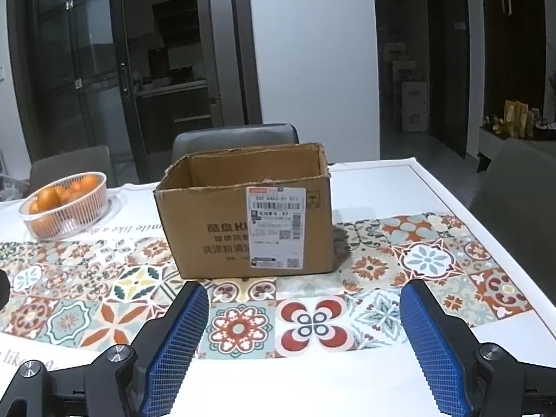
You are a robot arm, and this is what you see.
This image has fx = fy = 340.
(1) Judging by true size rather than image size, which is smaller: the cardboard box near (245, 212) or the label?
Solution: label
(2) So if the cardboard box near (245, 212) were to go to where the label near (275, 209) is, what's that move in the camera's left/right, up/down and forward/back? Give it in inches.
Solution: 1.5 to the right / 0.1 up / 0.1 back
